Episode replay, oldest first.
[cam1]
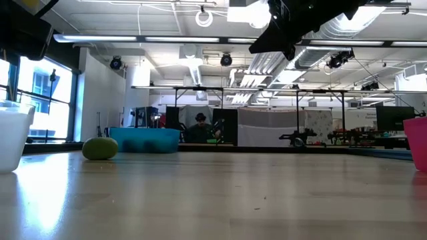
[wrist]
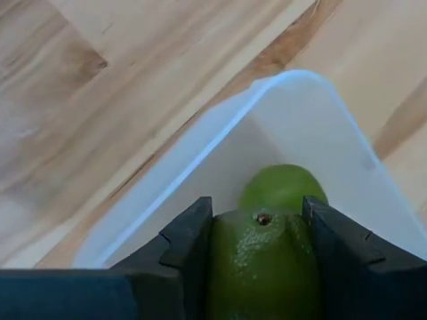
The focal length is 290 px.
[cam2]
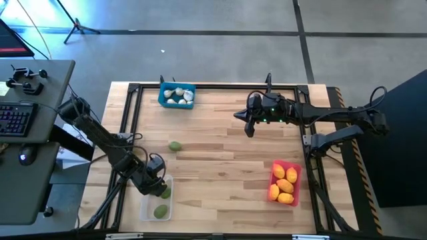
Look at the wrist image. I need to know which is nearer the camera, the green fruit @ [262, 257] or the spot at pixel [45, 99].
The green fruit @ [262, 257]

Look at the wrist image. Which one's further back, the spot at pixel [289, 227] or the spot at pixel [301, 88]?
The spot at pixel [301, 88]

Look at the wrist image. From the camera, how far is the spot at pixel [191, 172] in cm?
Roughly 15.8 cm

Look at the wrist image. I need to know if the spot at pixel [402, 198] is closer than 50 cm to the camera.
Yes

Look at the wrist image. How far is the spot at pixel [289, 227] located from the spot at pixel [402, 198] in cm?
Roughly 17.8 cm

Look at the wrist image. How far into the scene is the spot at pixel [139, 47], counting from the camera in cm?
Roughly 14.0 cm

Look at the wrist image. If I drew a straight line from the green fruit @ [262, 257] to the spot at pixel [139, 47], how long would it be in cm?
Roughly 11.3 cm

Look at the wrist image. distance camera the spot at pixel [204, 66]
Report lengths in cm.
Roughly 15.1 cm

